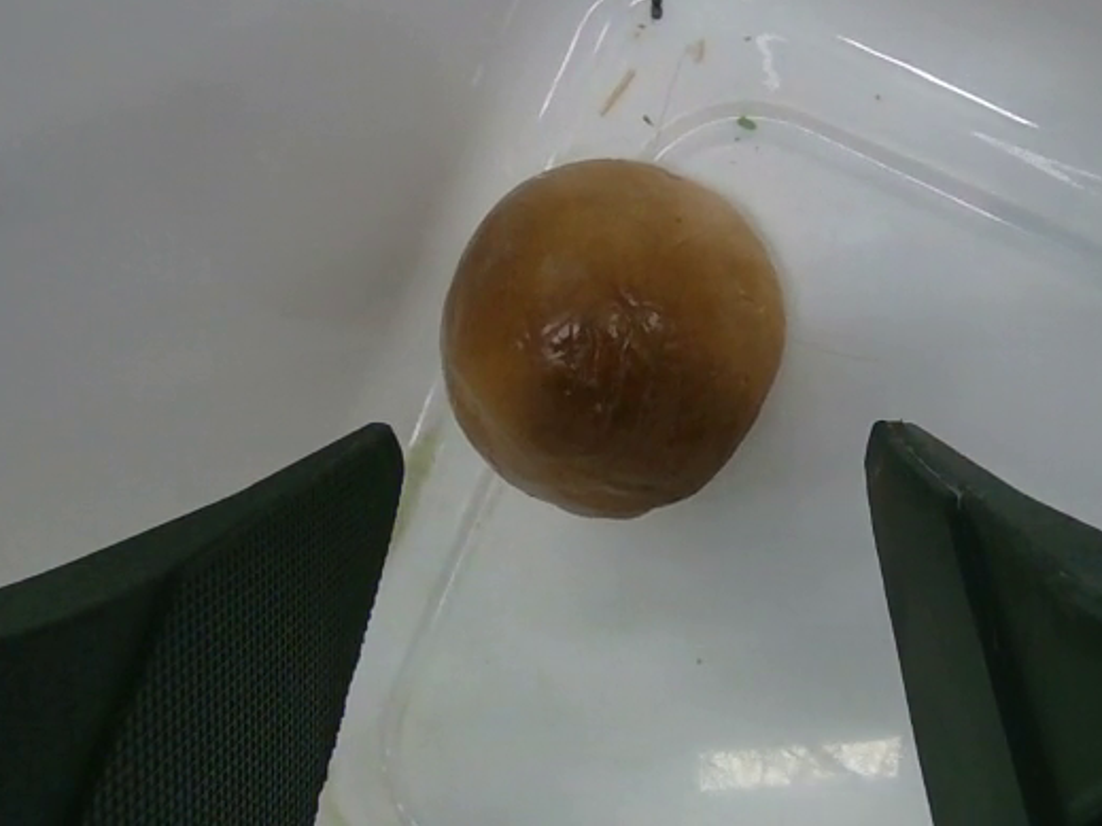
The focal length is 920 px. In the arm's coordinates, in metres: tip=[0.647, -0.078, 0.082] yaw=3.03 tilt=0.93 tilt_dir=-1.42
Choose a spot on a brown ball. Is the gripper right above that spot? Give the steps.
Brown ball: at (612, 340)
Spot straight below the gripper: (694, 424)
Error right in the image ≈ -0.013 m
Error up in the image ≈ 0.017 m
Image right, in the arm's axes = (cos(yaw), sin(yaw)) = (cos(3.03), sin(3.03)) = (-0.994, 0.111)
Image up, in the arm's axes = (-sin(yaw), cos(yaw)) = (-0.111, -0.994)
Move = error right × image right + error up × image up = -0.013 × (-0.994, 0.111) + 0.017 × (-0.111, -0.994) = (0.011, -0.018) m
Goal = tip + move = (0.647, -0.078) + (0.011, -0.018) = (0.658, -0.096) m
Length of the move = √(0.011² + (-0.018)²) = 0.021 m
Lined up (within 0.02 m)? 0.021 ≥ 0.02, so no
